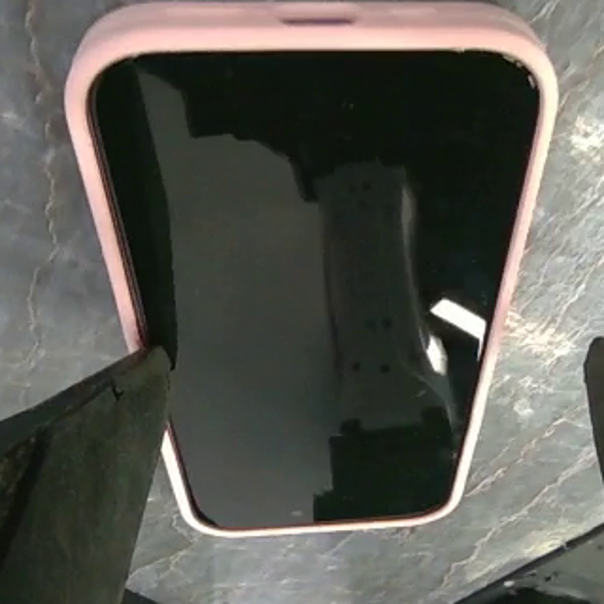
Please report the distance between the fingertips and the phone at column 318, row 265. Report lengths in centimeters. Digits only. 2.2
